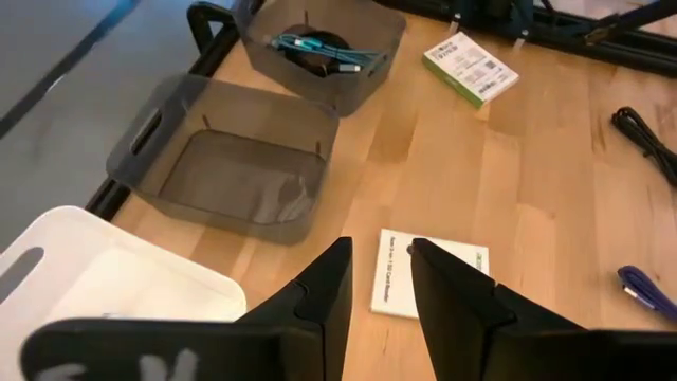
Can you tell how far the white bin at pixel (116, 291) is from the camera? In cm, please. A rough figure will do. Digits only. 33
How far does the camera sit from the purple pen at pixel (651, 291)? In cm, please. A rough figure will do. Digits only. 35
Is pixel (567, 87) or is pixel (132, 241) the farther one from the camera? pixel (567, 87)
